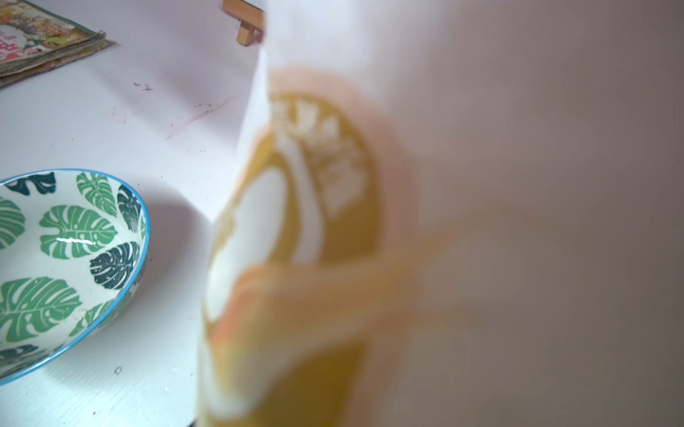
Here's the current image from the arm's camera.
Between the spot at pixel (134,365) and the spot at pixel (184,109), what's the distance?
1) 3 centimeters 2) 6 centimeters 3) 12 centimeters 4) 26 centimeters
4
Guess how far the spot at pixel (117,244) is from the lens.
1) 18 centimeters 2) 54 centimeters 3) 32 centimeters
1
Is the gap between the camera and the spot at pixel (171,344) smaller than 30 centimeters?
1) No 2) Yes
2
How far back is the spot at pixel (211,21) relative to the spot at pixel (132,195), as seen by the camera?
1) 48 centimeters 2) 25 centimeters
2
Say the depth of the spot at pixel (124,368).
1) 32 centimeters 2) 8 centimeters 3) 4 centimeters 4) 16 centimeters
4
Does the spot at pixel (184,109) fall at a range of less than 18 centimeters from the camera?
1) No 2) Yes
1
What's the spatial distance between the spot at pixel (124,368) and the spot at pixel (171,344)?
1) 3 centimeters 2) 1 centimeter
1
